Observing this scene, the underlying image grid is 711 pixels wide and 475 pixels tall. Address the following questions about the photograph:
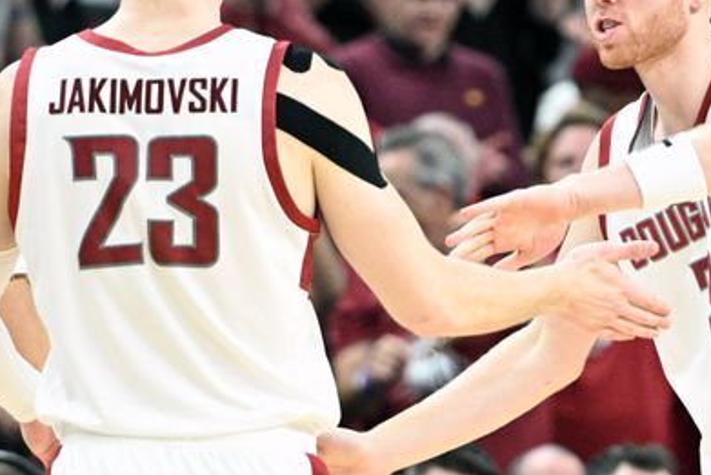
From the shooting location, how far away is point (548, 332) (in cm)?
1095

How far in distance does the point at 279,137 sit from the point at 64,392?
0.66 m

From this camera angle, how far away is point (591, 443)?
18.1 metres

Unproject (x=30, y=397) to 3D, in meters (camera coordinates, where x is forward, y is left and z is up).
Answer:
(9.84, 0.70, -0.35)

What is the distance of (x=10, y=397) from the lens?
9.81m

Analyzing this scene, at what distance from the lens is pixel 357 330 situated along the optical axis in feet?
60.6

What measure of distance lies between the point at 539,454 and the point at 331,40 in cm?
613

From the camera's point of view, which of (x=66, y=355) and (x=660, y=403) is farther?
(x=660, y=403)

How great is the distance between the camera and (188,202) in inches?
333

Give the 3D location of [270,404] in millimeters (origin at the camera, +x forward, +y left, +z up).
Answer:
(8522, 160, -313)

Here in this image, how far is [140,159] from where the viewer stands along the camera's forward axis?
8502 mm

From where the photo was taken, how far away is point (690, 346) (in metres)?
10.5

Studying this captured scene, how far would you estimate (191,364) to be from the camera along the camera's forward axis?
8.46 meters

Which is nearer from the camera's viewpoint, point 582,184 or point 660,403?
point 582,184

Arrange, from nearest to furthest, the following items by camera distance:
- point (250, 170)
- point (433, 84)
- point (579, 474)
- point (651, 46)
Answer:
point (250, 170) → point (651, 46) → point (579, 474) → point (433, 84)

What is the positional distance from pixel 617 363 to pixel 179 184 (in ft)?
31.6

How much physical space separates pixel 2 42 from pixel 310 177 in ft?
39.5

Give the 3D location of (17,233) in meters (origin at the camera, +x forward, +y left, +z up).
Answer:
(8.80, 0.65, 0.01)

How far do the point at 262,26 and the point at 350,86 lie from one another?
13.4 m

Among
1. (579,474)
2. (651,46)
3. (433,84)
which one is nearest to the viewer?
(651,46)

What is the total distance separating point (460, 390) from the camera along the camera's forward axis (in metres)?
10.8

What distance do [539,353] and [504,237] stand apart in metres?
1.55
